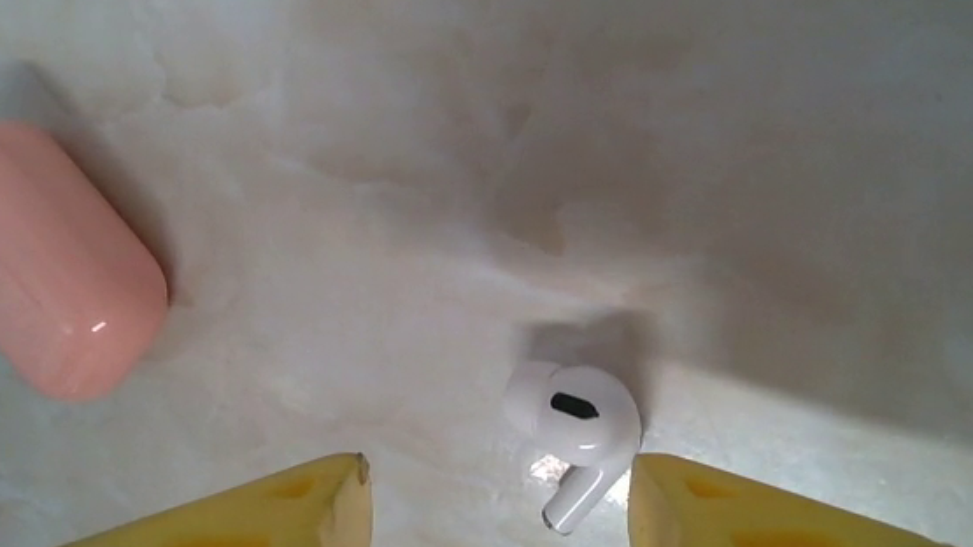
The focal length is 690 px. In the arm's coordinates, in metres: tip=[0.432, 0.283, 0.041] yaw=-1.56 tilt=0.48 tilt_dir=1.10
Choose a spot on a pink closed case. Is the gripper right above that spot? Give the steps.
Pink closed case: pixel (44, 258)
Going straight down, the gripper lands at: (552, 419)
Gap right in the image ≈ -0.104 m
Gap up in the image ≈ 0.018 m
Image right, in the arm's axes = (cos(yaw), sin(yaw)) = (cos(-1.56), sin(-1.56)) = (0.011, -1.000)
Image up, in the arm's axes = (-sin(yaw), cos(yaw)) = (1.000, 0.011)
Move = gap right × image right + gap up × image up = -0.104 × (0.011, -1.000) + 0.018 × (1.000, 0.011) = (0.017, 0.104) m
Target = tip + move = (0.432, 0.283) + (0.017, 0.104) = (0.449, 0.387) m
Length of the move = √(0.017² + 0.104²) = 0.105 m
Lined up (within 0.02 m)? 0.105 ≥ 0.02, so no
